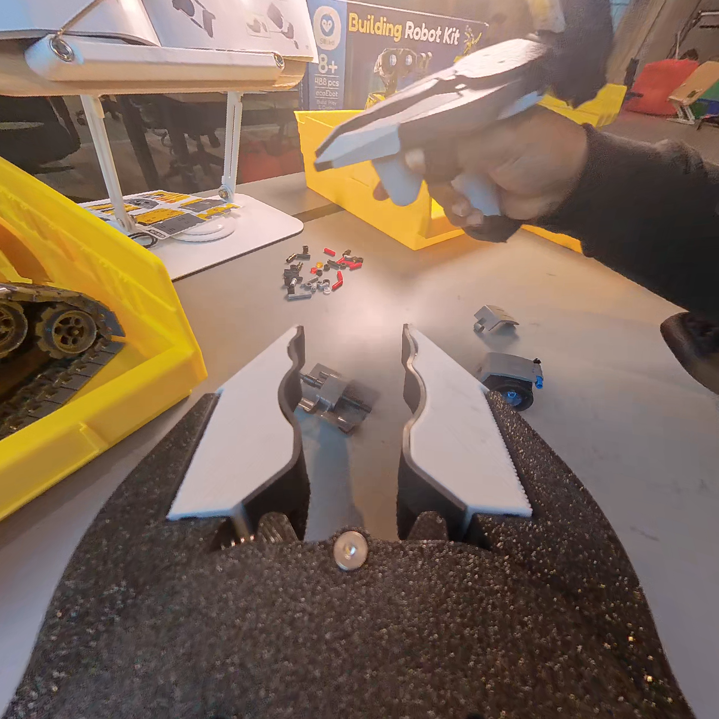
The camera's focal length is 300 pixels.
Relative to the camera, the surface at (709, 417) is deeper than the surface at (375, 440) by 4.1 centimetres.
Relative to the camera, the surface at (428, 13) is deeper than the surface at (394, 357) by 23.2 centimetres.
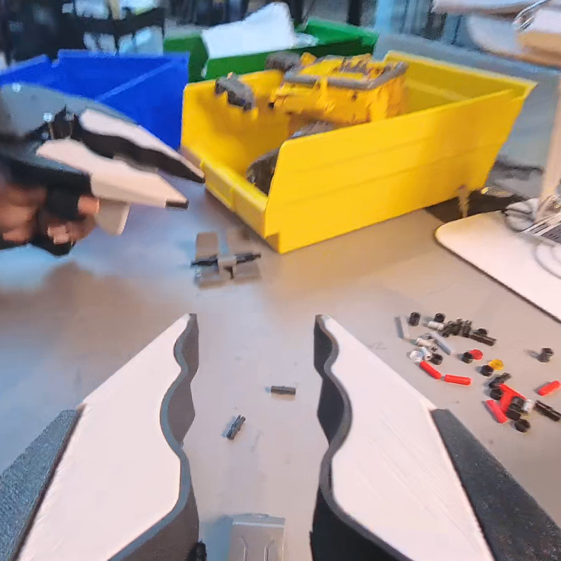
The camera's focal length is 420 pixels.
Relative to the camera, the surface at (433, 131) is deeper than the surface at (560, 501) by 21.2 centimetres.
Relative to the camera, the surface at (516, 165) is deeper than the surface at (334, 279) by 18.6 centimetres.
